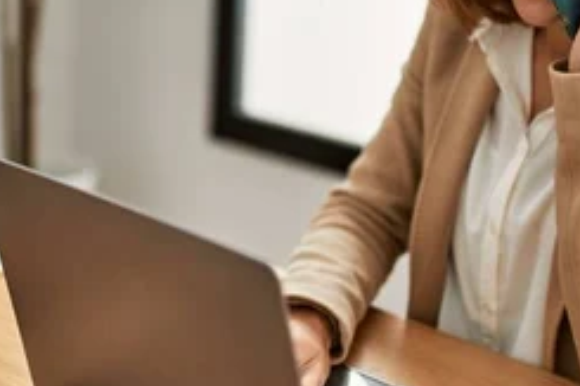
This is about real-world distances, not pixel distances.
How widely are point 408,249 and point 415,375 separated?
0.31 meters

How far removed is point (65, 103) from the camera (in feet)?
12.2

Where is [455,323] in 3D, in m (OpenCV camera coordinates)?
(0.18, 0.14, 1.53)

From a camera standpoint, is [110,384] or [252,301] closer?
[252,301]

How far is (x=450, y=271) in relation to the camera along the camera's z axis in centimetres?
153

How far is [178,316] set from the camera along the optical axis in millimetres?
928

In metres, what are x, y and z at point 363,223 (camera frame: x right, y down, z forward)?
(0.08, 0.03, 1.54)

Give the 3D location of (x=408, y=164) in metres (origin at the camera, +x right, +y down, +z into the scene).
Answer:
(0.14, -0.03, 1.57)

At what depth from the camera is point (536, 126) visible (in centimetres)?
144

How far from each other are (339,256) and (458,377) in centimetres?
25

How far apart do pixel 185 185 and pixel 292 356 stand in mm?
2641

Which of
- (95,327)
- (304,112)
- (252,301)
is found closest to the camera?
(252,301)

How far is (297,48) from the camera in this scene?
3174 mm

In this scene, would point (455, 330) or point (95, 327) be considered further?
point (455, 330)

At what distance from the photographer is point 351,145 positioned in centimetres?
302

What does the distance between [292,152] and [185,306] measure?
2.26m

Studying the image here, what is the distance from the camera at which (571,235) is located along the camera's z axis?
1218mm

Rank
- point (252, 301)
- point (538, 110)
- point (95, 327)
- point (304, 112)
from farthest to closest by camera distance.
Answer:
1. point (304, 112)
2. point (538, 110)
3. point (95, 327)
4. point (252, 301)

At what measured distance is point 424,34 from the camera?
1.56 metres

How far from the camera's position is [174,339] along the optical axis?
37.4 inches

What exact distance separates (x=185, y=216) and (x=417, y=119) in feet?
6.44

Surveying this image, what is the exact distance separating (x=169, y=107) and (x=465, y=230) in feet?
6.74
